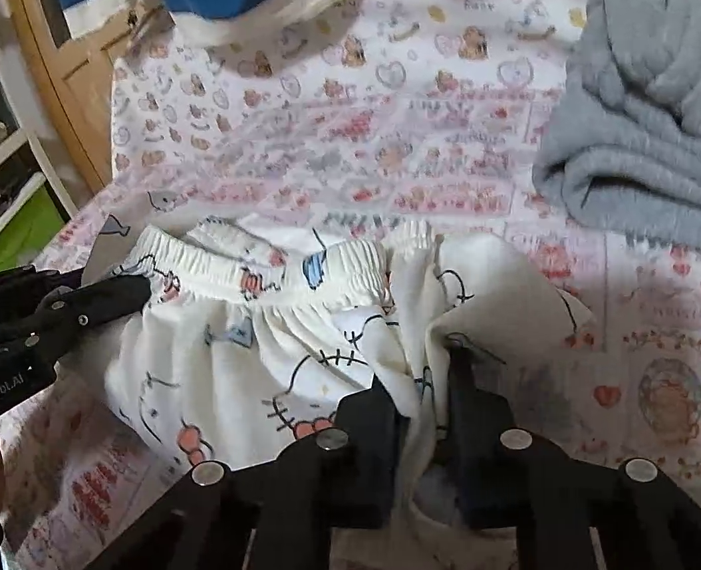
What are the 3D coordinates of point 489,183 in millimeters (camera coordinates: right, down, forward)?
(82, -60, 228)

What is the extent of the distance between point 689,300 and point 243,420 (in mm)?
183

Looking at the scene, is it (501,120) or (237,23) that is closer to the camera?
(501,120)

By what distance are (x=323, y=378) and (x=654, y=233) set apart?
16.5 centimetres

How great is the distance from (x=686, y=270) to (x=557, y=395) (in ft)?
0.30

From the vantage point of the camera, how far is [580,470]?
6.4 centimetres

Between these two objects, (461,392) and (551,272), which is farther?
(551,272)

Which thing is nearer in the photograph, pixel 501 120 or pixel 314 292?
pixel 314 292

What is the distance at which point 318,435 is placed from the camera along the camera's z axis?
83mm

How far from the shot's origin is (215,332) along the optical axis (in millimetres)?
150

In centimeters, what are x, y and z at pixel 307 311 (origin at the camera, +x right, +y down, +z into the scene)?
(-1.5, 0.9, 14.2)

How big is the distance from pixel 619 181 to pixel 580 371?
0.332 feet

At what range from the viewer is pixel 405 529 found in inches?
3.71

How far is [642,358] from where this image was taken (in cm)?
12.7

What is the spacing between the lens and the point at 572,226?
0.18 metres

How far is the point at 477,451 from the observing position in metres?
0.08

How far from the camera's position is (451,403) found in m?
0.09
